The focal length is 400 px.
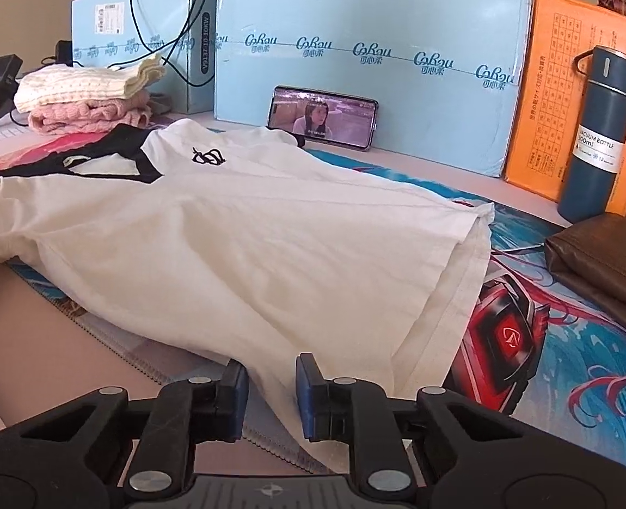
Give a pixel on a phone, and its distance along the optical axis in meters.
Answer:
(323, 116), 0.581 meters

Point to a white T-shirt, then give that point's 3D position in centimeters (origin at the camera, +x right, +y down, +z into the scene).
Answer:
(227, 235), at (-5.4, -1.2, 25.5)

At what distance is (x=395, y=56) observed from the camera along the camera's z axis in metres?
0.523

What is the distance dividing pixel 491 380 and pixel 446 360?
29 mm

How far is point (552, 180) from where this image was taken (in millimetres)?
502

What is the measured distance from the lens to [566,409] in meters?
0.182

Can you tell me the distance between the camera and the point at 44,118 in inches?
21.60

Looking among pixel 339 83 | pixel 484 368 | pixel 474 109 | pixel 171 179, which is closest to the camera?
pixel 484 368

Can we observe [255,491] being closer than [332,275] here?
Yes

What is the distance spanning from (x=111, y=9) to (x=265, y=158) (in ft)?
2.090

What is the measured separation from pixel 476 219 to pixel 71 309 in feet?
1.106

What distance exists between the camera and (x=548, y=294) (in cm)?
28.4

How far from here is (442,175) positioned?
51.9 cm

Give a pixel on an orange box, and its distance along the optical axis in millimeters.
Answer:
(571, 94), 442 millimeters

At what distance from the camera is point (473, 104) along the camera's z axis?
0.516m

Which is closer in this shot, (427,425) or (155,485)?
(155,485)

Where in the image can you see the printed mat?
[554, 371]

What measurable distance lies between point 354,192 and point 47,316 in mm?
276

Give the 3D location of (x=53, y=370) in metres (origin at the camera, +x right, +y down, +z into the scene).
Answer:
(-0.130, 0.059, 0.170)

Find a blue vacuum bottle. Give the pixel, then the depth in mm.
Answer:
(600, 133), 384 mm

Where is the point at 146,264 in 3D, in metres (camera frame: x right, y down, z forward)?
(-0.093, 0.005, 0.214)

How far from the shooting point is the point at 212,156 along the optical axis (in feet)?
1.449
